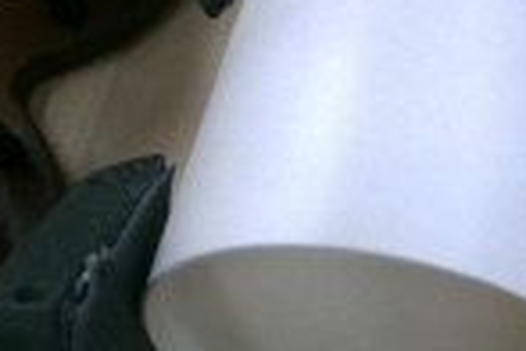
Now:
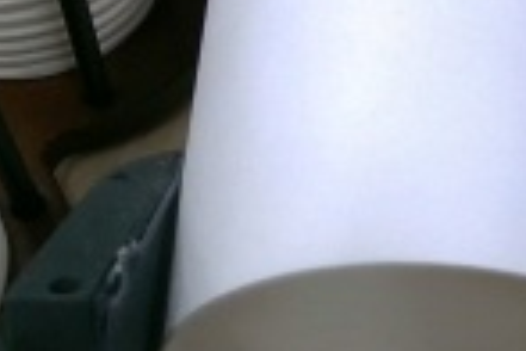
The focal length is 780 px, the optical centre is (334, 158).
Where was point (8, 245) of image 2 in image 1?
out of view
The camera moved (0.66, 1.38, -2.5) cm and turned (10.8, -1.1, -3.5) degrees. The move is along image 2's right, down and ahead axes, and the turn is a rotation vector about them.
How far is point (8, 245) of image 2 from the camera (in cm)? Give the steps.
Same point in image 1: out of view, so can't triangulate
Estimated depth ≈ 18.4 cm
